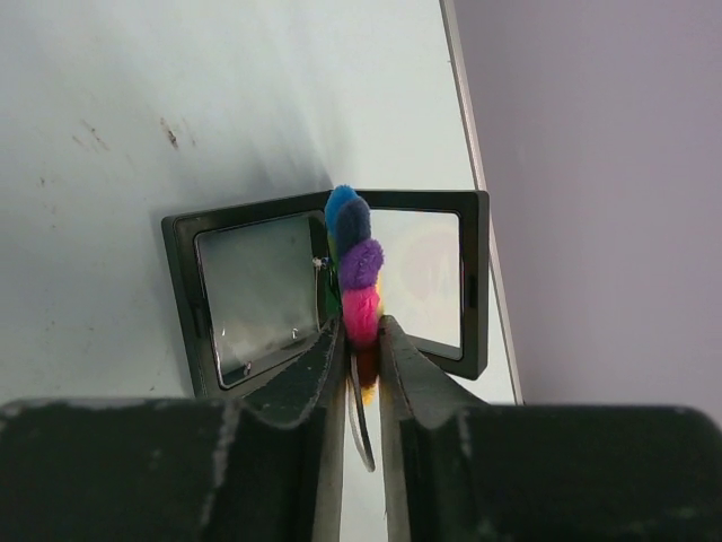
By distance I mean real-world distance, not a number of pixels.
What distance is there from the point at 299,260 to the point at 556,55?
22.4 cm

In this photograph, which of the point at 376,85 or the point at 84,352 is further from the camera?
the point at 376,85

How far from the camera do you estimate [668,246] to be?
0.311 meters

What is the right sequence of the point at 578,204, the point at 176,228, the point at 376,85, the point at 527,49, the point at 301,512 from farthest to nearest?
the point at 578,204 → the point at 527,49 → the point at 376,85 → the point at 176,228 → the point at 301,512

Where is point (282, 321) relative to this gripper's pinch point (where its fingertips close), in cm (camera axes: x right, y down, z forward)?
(-3.3, 0.3, 3.2)

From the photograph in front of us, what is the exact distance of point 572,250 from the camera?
0.361 meters

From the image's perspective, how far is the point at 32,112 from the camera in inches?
4.48

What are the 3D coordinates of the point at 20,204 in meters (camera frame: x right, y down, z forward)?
(-0.091, -0.018, 0.114)

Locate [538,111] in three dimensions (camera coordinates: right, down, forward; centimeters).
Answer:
(12.2, -11.4, 30.9)

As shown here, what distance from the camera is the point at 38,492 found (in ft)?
0.100

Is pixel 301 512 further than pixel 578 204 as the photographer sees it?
No

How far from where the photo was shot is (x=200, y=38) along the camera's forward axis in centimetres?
14.3

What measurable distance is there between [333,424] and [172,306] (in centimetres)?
8.5

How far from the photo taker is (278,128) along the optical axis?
170 millimetres

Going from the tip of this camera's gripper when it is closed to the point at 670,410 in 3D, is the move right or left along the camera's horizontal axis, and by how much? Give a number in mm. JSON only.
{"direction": "right", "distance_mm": 25}

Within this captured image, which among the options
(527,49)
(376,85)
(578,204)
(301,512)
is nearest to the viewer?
(301,512)

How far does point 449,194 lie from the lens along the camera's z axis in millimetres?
151

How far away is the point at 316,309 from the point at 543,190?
0.763 feet

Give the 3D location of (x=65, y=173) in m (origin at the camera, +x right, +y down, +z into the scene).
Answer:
(-0.083, -0.028, 0.121)

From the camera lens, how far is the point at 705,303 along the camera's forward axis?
0.320 m

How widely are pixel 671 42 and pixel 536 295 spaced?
0.734ft

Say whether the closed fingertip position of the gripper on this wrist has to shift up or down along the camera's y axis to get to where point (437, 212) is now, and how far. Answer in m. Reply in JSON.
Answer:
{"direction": "up", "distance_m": 0.039}

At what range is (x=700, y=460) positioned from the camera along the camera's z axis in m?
0.032

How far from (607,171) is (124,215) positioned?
30.1cm

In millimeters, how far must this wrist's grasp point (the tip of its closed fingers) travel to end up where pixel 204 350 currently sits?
55

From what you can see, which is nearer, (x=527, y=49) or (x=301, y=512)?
(x=301, y=512)

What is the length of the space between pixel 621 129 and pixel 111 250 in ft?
0.983
